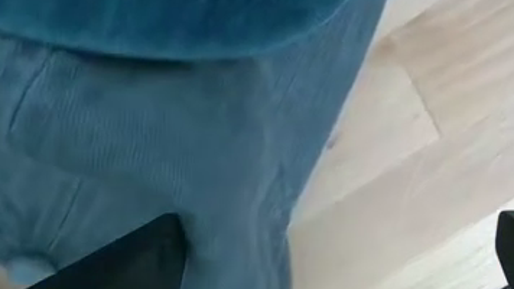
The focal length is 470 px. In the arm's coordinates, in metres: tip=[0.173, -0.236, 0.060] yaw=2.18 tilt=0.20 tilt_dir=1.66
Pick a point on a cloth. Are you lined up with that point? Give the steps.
Cloth: pixel (18, 145)
Spot straight below the gripper: (296, 136)
Gap right in the image ~ -0.065 m
Gap up in the image ~ 0.024 m
Image right, in the arm's axes = (cos(yaw), sin(yaw)) = (cos(2.18), sin(2.18)) = (-0.572, 0.820)
Image up, in the arm's axes = (-sin(yaw), cos(yaw)) = (-0.820, -0.572)
Move = gap right * image right + gap up * image up = -0.065 * (-0.572, 0.820) + 0.024 * (-0.820, -0.572) = (0.017, -0.067) m
Goal = tip + move = (0.173, -0.236) + (0.017, -0.067) = (0.190, -0.303) m
Length of the move = sqrt(0.017**2 + (-0.067)**2) = 0.069 m
Lined up (within 0.02 m)? 0.069 >= 0.02, so no
